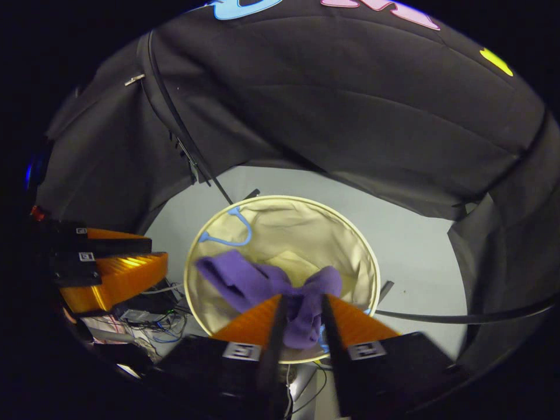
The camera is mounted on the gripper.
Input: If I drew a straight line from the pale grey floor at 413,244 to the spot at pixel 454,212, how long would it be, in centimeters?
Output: 34.1 centimeters.
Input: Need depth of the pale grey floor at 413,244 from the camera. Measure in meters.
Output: 0.633 meters.
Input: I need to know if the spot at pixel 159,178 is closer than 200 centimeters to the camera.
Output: Yes.
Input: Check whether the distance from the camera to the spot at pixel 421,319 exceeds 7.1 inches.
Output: Yes.
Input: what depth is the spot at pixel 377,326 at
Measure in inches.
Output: 3.3 inches.
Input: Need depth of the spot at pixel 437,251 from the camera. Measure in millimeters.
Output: 592 millimeters.
